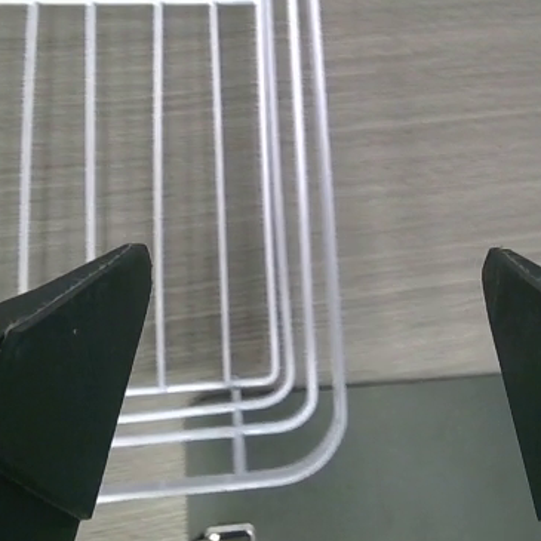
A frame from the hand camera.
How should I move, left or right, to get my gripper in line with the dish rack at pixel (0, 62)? Left
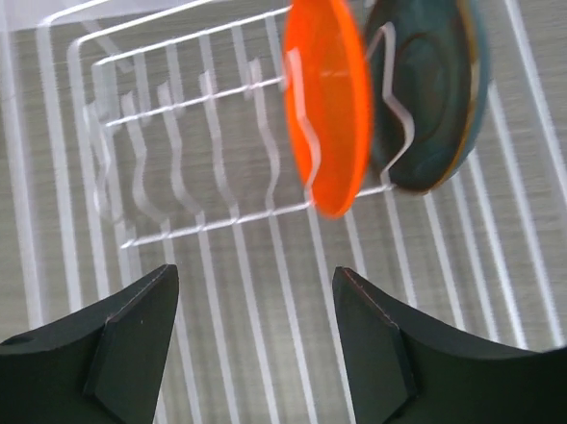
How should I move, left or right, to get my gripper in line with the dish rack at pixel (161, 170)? Left
